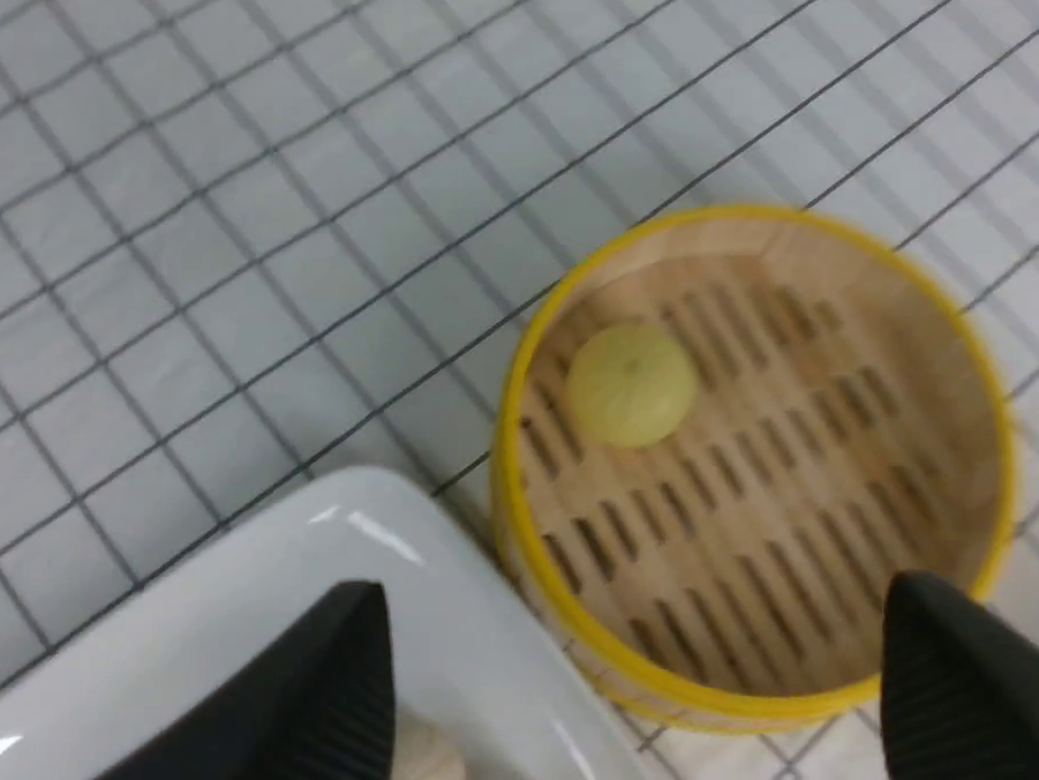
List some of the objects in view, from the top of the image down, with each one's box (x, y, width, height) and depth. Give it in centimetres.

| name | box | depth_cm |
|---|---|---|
| bamboo steamer basket | [491, 205, 526, 528] | 50.1 |
| round pale dumpling | [566, 323, 132, 125] | 46.3 |

